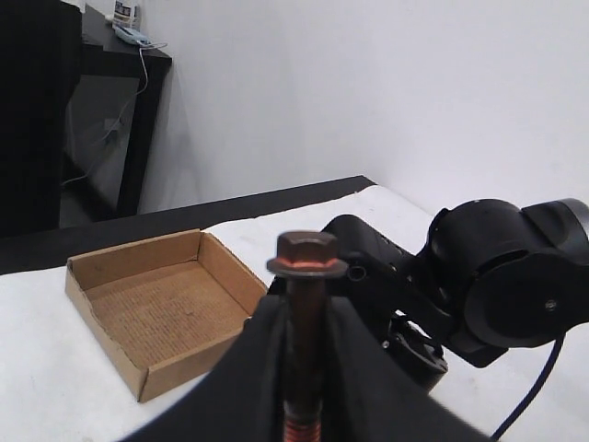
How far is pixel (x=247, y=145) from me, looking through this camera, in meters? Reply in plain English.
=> In this image, the depth of pixel (x=247, y=145) is roughly 1.211 meters.
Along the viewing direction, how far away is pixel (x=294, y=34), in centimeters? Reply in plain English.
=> The distance between the lens and pixel (x=294, y=34) is 103.7 centimeters.
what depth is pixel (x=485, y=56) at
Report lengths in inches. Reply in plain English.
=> Seen from the camera, pixel (x=485, y=56) lies at a depth of 30.4 inches.
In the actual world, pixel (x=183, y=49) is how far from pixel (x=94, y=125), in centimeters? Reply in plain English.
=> Pixel (x=183, y=49) and pixel (x=94, y=125) sit about 58.4 centimeters from each other.
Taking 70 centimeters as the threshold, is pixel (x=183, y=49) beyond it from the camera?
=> yep
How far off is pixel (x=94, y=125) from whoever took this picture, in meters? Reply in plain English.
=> The distance between the lens and pixel (x=94, y=125) is 1.699 meters.
